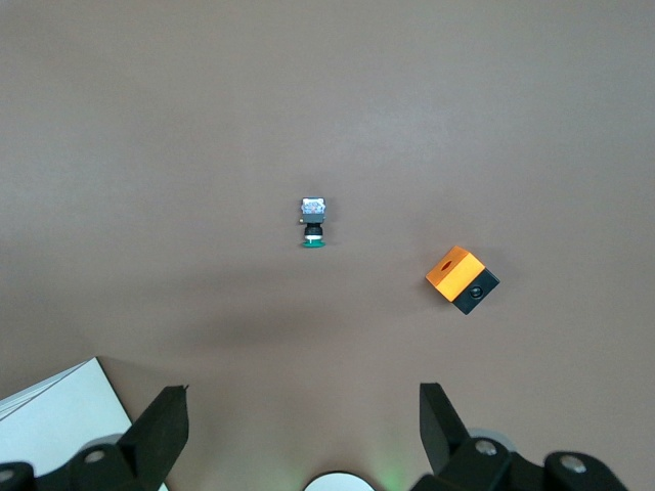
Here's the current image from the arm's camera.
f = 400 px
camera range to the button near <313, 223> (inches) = 24.8
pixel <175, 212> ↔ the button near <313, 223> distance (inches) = 9.1
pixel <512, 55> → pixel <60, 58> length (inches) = 27.7
